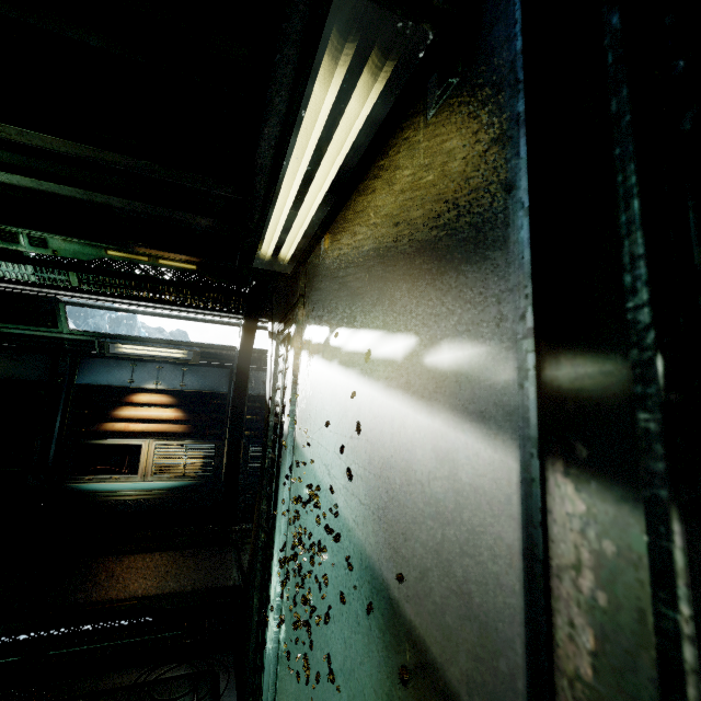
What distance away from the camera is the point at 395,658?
80cm

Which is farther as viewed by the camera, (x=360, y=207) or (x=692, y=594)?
(x=360, y=207)

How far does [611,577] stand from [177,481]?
9.05 m

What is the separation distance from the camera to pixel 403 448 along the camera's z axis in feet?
2.84

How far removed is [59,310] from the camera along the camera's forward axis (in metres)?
7.00

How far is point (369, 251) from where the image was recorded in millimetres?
1211

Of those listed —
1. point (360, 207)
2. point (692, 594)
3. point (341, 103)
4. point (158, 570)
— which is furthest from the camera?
point (158, 570)

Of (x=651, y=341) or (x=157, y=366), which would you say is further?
(x=157, y=366)

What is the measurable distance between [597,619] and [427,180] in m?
0.90

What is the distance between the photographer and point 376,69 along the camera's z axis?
3.04 ft

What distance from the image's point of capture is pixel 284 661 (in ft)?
5.47

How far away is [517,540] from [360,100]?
3.78 ft

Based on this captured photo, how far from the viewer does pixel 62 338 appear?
24.2 feet

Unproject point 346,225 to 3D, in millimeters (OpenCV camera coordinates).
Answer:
(-16, -531, 1484)

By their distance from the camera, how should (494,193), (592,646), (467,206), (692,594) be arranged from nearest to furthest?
(692,594) < (592,646) < (494,193) < (467,206)

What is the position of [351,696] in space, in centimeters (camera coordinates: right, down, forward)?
(0, 97, 99)

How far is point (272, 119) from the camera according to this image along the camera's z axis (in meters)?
1.10

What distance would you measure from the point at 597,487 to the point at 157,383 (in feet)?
29.7

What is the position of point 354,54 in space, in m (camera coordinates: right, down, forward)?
(0.01, -0.81, 0.96)

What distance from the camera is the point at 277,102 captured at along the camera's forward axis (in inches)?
40.7

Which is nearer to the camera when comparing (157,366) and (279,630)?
(279,630)

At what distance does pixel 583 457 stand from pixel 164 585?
212 inches

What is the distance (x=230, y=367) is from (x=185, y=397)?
4.02 feet
